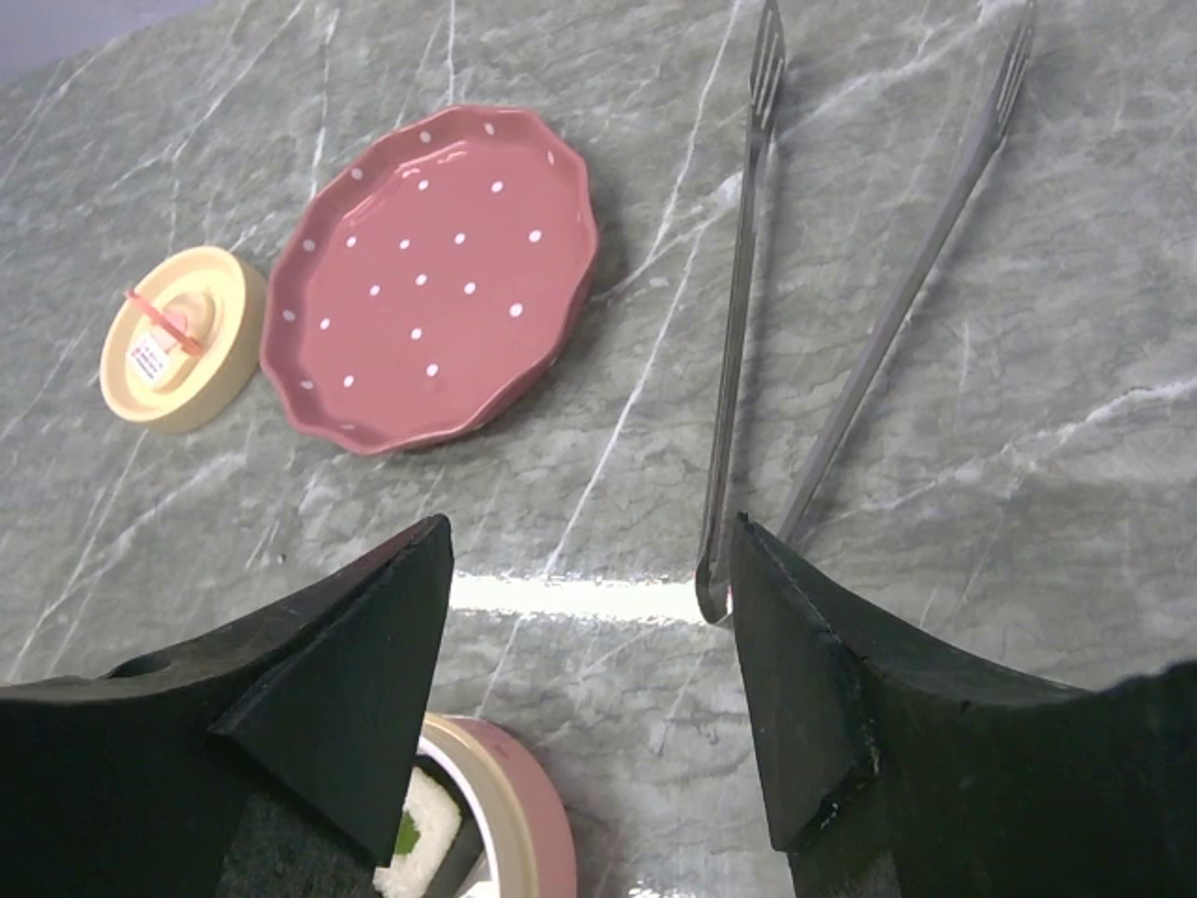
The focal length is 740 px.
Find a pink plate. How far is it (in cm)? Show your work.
Position in the image: (431, 281)
Edge pixels: (291, 422), (568, 146)
Apparent size = √((568 - 291)² + (422 - 146)²) = 391 px
Real size ≈ 19.2 cm
Distance = focal length × real size / apparent size = 740 × 19.2 / 391 = 36.3 cm
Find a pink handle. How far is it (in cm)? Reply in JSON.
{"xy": [135, 298], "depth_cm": 42.7}
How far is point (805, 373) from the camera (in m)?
0.297
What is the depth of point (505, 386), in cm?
31.8
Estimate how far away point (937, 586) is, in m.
0.253
